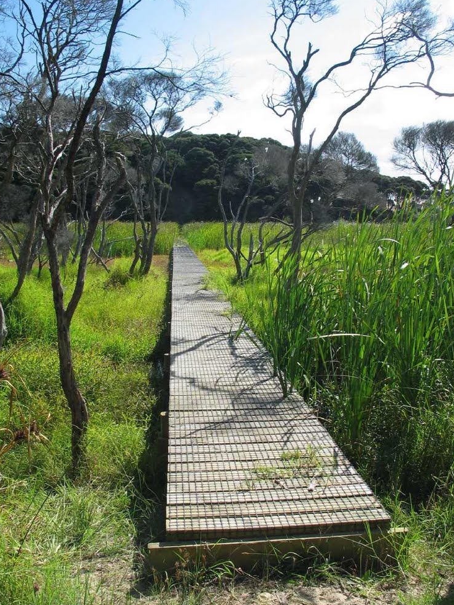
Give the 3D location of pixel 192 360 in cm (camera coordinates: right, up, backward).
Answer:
(-23, -39, -364)

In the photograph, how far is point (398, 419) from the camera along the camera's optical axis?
2.71 metres

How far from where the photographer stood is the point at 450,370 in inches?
108

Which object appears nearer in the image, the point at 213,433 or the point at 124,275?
the point at 213,433

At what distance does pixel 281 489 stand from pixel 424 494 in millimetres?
753

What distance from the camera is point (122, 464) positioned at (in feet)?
8.76

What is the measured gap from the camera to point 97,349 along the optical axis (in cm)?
495

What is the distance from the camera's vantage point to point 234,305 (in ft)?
18.6

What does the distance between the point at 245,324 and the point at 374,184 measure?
10.3 metres

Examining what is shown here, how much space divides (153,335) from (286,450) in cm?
350

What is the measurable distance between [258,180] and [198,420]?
16414mm

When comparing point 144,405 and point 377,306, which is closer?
point 377,306

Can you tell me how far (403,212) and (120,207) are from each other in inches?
726

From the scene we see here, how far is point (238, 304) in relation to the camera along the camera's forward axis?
5.79m

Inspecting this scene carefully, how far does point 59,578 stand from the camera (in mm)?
1629

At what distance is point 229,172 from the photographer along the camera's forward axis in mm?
22819

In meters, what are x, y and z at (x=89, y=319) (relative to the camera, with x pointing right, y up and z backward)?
(-1.57, -0.20, -6.21)

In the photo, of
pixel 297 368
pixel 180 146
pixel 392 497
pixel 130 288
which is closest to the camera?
pixel 392 497

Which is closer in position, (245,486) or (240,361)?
(245,486)

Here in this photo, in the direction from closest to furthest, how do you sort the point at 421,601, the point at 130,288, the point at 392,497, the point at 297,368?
the point at 421,601 < the point at 392,497 < the point at 297,368 < the point at 130,288

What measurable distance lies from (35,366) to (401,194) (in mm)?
2938

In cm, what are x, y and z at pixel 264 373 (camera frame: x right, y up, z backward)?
(23, -44, -333)

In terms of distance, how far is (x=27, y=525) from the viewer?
201 cm
